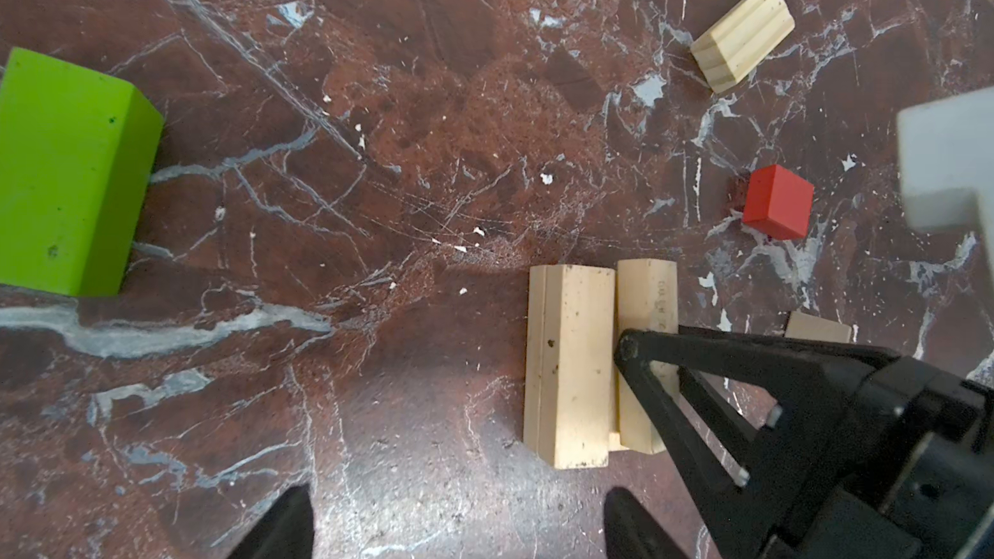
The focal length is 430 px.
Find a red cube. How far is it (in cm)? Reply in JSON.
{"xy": [778, 193], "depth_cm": 23.2}
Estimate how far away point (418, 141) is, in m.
0.185
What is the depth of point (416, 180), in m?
0.184
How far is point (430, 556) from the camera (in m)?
0.179
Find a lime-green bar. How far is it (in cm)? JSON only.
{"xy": [51, 208], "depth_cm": 12.3}
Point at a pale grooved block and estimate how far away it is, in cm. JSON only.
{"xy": [740, 41], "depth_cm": 22.8}
